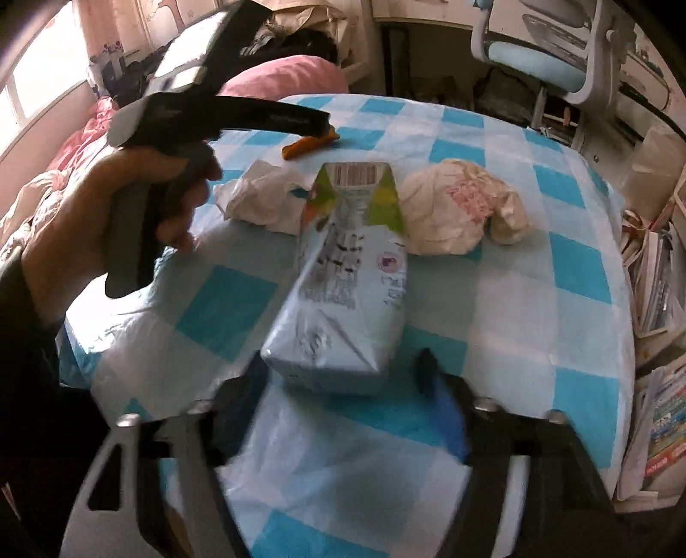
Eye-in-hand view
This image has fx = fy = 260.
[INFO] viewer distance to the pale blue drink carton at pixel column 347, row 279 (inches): 4
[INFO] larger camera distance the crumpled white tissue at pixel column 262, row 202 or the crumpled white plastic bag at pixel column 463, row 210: crumpled white tissue
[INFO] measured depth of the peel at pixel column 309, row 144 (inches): 9
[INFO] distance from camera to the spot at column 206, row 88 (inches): 4
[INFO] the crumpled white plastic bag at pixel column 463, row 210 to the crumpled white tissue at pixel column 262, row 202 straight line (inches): 6
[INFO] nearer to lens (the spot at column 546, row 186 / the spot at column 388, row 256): spot at column 388, row 256
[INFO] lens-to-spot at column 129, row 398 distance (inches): 5
